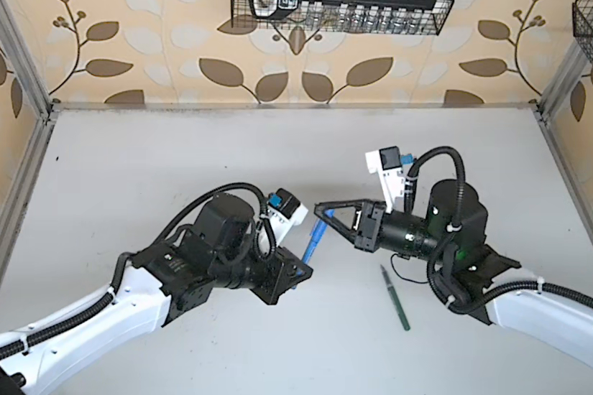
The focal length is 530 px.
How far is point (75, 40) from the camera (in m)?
1.13
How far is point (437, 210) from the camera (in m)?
0.65
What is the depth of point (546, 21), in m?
1.08
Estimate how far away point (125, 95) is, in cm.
123.7
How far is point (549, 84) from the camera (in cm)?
120.0
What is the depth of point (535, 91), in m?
1.23
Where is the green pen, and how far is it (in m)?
(397, 307), 0.914 m
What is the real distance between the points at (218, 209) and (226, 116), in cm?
62.2
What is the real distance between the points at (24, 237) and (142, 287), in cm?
57.6
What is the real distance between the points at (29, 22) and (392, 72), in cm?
78.3
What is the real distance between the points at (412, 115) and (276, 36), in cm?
37.3
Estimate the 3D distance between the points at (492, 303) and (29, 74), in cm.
103.2
